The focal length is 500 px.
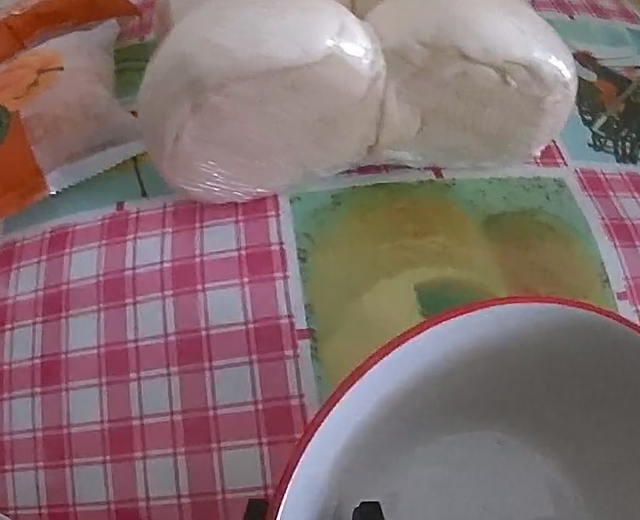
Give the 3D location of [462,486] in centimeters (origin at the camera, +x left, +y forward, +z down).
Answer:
(-4.2, 12.8, 6.4)

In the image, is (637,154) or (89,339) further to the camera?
(637,154)

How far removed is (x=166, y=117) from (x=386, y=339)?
97 millimetres

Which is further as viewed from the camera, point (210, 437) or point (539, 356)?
point (210, 437)

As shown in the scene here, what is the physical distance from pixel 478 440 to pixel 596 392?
0.038 metres

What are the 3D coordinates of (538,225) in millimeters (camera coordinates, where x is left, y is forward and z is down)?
(-82, 176, -16)

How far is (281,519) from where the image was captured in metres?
0.080

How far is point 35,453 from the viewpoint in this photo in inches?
5.49

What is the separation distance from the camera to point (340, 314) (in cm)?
16.0

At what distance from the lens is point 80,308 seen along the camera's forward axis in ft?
0.534

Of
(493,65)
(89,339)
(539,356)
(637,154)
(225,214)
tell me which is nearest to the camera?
(539,356)

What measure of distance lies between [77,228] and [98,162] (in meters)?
0.027

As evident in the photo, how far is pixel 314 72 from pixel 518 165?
10.1 cm

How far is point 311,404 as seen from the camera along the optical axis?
0.482 feet

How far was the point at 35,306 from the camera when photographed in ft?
0.539

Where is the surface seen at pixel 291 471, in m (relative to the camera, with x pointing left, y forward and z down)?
(0.005, 0.083, 0.037)

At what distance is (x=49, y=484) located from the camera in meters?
0.135

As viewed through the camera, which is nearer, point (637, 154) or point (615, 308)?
point (615, 308)

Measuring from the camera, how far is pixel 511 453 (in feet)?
0.426

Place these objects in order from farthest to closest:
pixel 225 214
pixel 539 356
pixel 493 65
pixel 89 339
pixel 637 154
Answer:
pixel 637 154, pixel 225 214, pixel 89 339, pixel 493 65, pixel 539 356

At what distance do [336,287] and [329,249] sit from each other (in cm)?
1.4

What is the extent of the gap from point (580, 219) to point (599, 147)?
5.0 cm

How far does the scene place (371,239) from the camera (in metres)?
0.172
